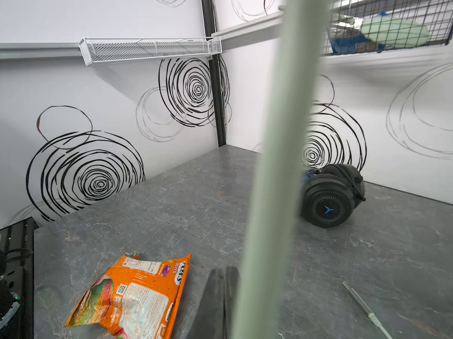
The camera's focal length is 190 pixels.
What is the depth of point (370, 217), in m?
0.409
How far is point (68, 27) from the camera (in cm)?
50.0
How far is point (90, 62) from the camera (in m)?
0.487
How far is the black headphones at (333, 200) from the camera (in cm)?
39.2
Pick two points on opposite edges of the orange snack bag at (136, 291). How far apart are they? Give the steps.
Real span: about 13.3 cm
Edge pixels: (95, 281), (179, 302)
Span in pixels = sqrt((179 - 95)^2 + (302 - 281)^2) = 87 px
